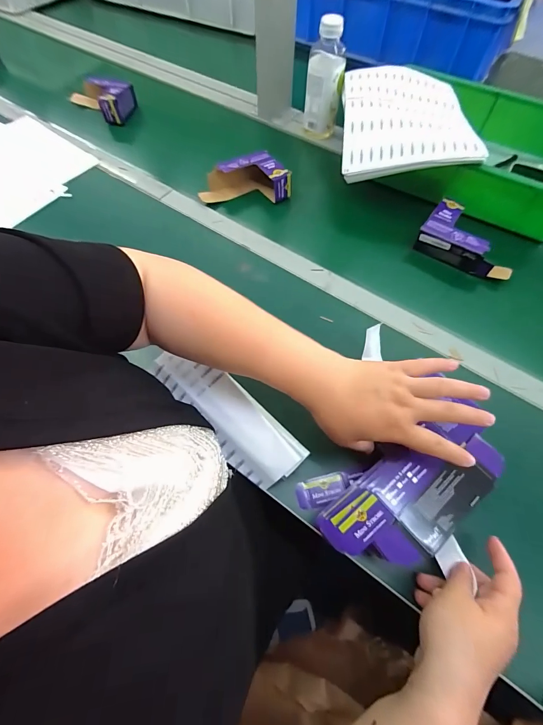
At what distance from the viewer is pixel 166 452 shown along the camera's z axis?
0.851 feet

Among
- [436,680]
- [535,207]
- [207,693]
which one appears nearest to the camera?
[207,693]

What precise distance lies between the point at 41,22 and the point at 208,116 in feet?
2.19

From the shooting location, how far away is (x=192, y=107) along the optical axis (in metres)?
0.82

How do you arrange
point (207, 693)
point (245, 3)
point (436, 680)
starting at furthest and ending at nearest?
point (245, 3) → point (436, 680) → point (207, 693)

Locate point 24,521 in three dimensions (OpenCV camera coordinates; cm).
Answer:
(-13.5, 8.7, 17.7)

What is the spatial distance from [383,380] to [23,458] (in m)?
0.28

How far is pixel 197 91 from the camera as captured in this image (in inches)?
32.61

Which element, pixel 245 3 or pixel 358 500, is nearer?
pixel 358 500

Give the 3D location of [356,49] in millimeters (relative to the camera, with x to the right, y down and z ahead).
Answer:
(233, -853, 881)

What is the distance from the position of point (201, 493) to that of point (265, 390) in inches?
8.21

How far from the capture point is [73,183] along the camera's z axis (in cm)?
63.5

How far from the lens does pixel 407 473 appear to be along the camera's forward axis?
32.7 centimetres

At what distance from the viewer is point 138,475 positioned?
0.23 meters

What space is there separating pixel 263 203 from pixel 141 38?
3.448ft

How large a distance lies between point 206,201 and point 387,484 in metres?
0.58

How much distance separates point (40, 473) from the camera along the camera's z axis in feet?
0.62

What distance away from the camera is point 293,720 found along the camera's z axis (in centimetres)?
36.2

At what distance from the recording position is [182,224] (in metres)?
0.60

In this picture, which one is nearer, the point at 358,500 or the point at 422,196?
the point at 358,500

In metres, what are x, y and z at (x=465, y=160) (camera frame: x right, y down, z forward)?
(0.309, -0.321, 0.514)

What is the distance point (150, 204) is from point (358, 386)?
1.836 ft
